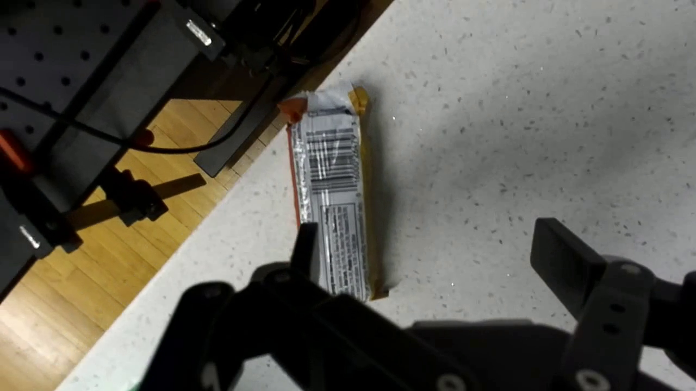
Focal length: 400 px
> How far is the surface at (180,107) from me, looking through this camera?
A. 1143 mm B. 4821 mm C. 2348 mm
A. 1143 mm
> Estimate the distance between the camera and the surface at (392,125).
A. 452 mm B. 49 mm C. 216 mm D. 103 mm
C. 216 mm
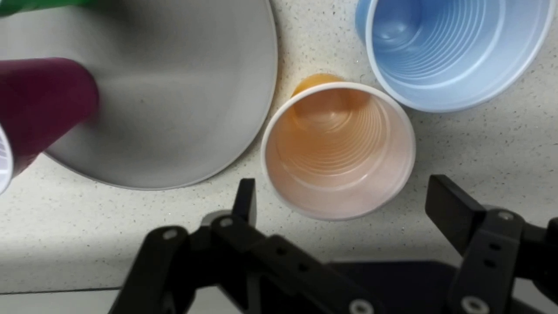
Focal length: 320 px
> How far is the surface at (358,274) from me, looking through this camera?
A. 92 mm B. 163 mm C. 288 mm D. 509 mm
A. 92 mm
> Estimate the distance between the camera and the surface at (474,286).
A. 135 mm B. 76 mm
B. 76 mm
